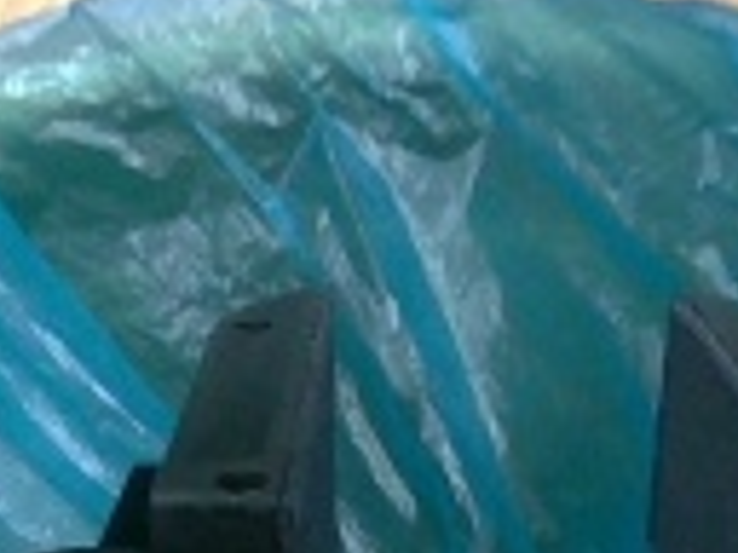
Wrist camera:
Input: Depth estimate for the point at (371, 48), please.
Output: It's roughly 5.1 inches from the lens.
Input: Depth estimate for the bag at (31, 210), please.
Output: It's roughly 5.0 inches from the lens.
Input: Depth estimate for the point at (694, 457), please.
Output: It's roughly 3.8 inches from the lens.
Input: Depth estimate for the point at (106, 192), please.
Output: It's roughly 5.1 inches from the lens.
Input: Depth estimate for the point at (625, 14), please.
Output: It's roughly 5.1 inches from the lens.
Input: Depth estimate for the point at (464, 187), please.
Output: It's roughly 5.2 inches from the lens.
